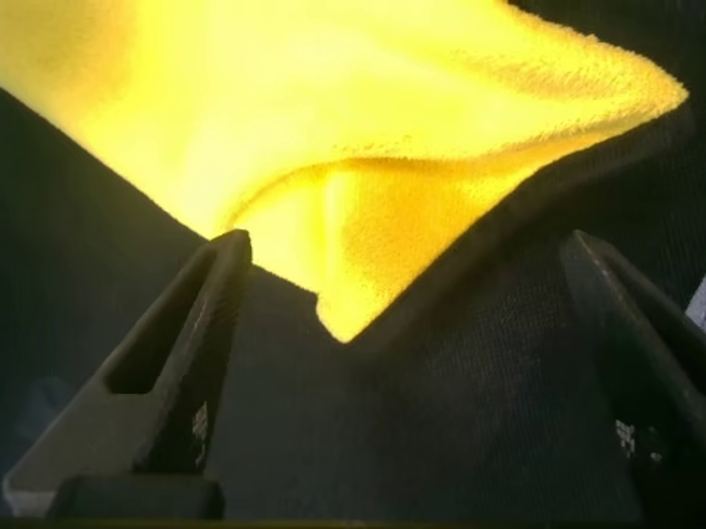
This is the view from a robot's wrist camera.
Going straight from the surface at column 540, row 241 to the surface at column 580, row 68 covers 57 mm.
The range from the camera to the surface at column 540, row 241 is 165 mm.
Judging by eye, the surface at column 622, row 144 is 157 mm from the camera.
The surface at column 580, row 68 appears at a camera distance of 137 mm.
